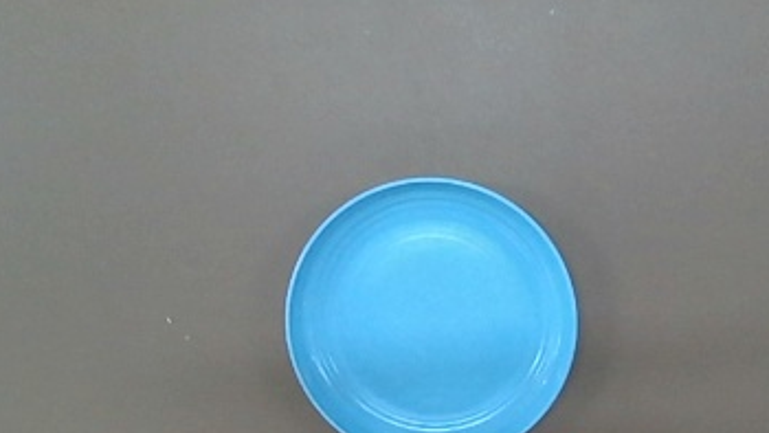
width of the blue plate in scene - 19.9 cm
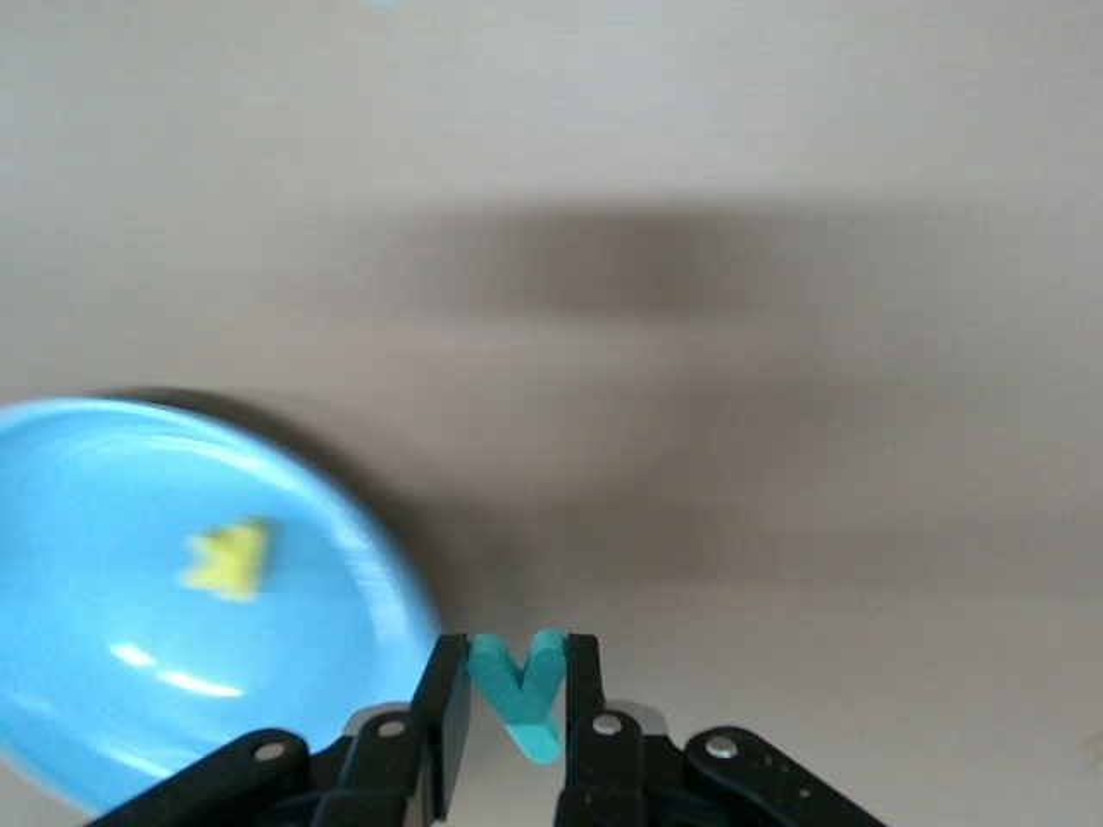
width of the yellow letter in scene - 2.7 cm
